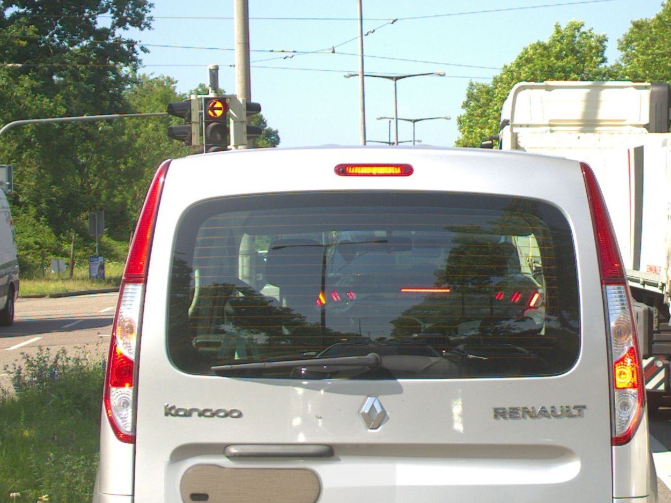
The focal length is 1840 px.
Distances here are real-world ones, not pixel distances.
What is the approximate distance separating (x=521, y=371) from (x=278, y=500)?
0.81m

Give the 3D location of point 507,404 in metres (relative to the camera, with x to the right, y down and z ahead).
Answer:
(0.50, 0.44, 5.31)

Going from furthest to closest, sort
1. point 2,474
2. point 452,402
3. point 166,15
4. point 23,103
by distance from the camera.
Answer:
point 166,15
point 23,103
point 2,474
point 452,402

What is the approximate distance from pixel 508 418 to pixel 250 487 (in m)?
0.82

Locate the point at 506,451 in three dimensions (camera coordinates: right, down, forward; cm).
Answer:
(49, 58, 532)

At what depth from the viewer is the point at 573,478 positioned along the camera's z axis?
539 centimetres

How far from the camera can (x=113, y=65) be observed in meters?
75.8

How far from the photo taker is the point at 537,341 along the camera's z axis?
6037 millimetres

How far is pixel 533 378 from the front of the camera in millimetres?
5321

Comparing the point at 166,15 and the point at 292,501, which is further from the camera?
the point at 166,15

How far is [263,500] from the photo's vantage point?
5.45 m

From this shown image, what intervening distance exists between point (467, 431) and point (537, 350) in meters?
0.33

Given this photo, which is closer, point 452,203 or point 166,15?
point 452,203

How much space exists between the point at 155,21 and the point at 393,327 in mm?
70560

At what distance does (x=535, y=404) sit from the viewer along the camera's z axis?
5.32m

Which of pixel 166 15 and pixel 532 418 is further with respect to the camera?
pixel 166 15

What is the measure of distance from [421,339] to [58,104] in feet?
209

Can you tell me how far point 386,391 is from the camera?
5305mm

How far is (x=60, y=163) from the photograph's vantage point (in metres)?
70.4

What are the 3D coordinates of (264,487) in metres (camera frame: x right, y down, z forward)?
(-0.21, 0.70, 5.51)

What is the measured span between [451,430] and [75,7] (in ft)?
231

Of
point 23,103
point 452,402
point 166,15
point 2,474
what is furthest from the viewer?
point 166,15

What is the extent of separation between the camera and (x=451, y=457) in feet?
17.3
